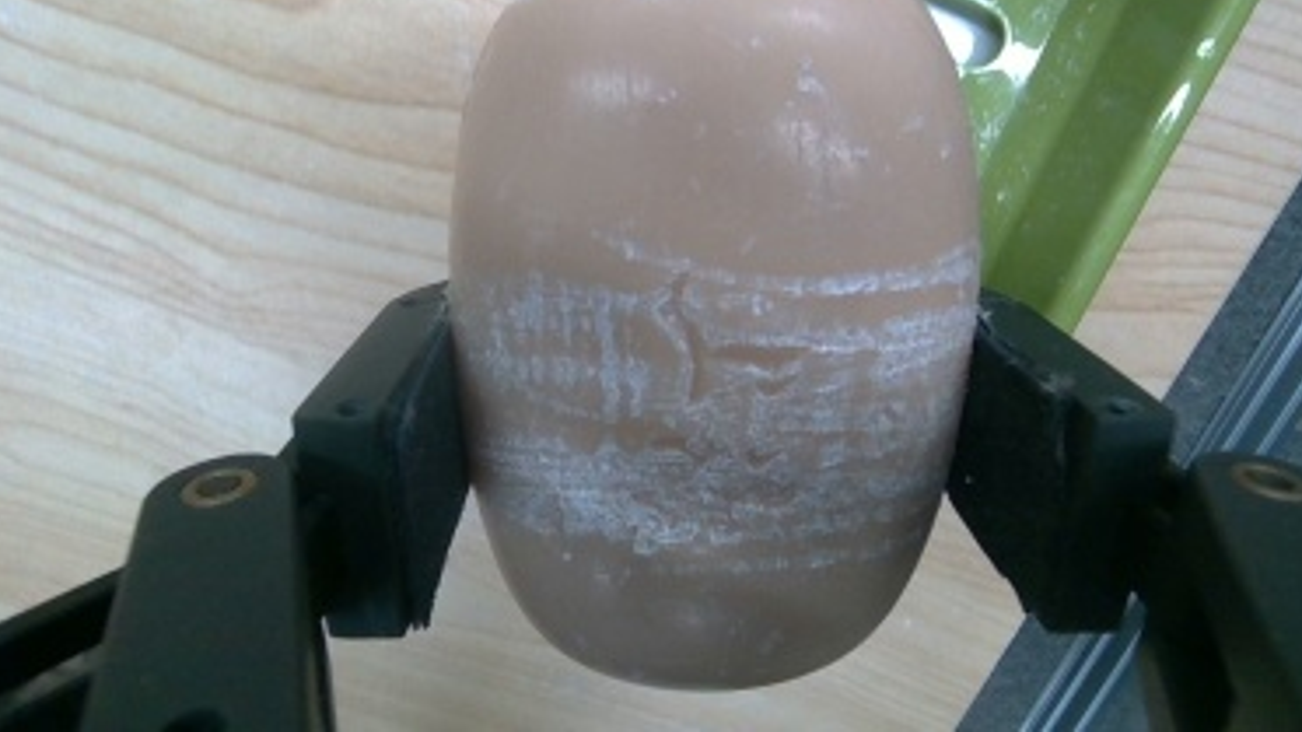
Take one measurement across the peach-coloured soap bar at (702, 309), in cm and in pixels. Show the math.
True span ~ 5.4 cm
Edge pixels: (453, 309), (974, 309)
Span in the image = 974 - 453 = 521 px
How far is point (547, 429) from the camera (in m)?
0.077
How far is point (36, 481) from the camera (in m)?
0.181
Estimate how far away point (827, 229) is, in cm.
6.8
